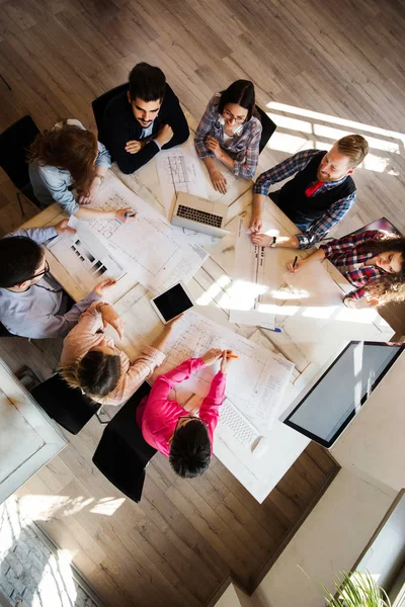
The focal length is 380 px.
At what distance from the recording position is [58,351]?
2.69m

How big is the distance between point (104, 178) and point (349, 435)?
2.26m

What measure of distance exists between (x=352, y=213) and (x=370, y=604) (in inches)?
115

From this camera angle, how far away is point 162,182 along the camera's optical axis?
6.95 feet

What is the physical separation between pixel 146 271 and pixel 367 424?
1.71 m

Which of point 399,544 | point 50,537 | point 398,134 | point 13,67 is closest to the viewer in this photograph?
point 399,544

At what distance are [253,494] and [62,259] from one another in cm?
146

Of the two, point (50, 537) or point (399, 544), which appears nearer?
point (399, 544)

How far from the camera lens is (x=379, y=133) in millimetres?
3775

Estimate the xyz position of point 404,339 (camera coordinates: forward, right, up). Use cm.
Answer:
(300, 159, -28)

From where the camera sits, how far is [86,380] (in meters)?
1.62

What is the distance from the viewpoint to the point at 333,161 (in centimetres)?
197

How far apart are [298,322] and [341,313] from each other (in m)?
0.26

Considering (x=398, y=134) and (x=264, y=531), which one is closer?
(x=264, y=531)

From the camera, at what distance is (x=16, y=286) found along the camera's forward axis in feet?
5.49

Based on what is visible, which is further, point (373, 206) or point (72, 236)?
point (373, 206)

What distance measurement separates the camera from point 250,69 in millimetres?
3613

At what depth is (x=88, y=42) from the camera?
11.0 feet

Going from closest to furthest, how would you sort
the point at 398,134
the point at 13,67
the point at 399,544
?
the point at 399,544 → the point at 13,67 → the point at 398,134

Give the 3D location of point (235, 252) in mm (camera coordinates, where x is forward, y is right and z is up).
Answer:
(2105, 181, 282)

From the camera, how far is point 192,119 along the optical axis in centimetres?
230

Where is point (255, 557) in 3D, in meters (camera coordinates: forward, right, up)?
(2.63, 0.37, -1.75)

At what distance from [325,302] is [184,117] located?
1333 mm
